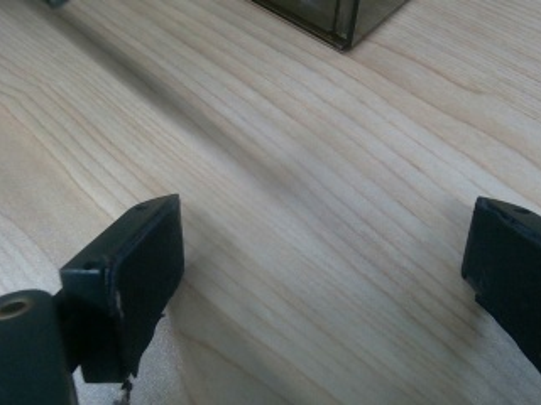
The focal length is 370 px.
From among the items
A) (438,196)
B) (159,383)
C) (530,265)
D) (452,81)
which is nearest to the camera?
(530,265)

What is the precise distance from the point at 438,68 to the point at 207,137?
90mm

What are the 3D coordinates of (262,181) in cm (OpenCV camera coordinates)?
(-0.2, -0.7, 11.6)

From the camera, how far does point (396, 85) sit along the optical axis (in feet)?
0.434

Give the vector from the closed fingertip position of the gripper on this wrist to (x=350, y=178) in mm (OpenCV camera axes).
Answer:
(11, -14, 3)

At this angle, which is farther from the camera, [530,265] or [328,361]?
[328,361]

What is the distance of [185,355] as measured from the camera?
9.3cm

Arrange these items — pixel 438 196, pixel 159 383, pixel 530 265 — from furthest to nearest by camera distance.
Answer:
pixel 438 196
pixel 159 383
pixel 530 265

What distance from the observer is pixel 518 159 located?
0.379 feet

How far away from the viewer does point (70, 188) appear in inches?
4.63

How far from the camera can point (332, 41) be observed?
0.460 feet

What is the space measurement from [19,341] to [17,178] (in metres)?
0.084

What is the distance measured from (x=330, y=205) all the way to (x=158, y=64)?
0.087m

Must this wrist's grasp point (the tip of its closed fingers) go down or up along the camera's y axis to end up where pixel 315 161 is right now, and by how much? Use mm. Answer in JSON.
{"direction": "up", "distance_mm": 20}

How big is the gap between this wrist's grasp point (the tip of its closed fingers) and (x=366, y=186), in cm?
2.0

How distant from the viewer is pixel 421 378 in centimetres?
8.8

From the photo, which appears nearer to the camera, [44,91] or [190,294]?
[190,294]

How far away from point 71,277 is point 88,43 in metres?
0.122

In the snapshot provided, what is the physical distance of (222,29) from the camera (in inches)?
5.90

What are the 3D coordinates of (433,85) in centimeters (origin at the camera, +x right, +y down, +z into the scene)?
(6.0, -4.3, 13.2)

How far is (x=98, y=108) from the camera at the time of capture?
0.133 metres

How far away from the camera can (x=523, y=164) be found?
115 mm

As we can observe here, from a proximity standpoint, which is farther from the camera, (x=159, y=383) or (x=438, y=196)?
(x=438, y=196)

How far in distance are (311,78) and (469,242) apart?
82 mm

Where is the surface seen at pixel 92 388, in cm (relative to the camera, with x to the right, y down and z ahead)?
(-3.8, 4.0, 8.0)

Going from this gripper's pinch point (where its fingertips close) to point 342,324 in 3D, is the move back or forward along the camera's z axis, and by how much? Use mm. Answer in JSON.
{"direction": "back", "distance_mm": 17}

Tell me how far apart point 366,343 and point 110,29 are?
0.499ft
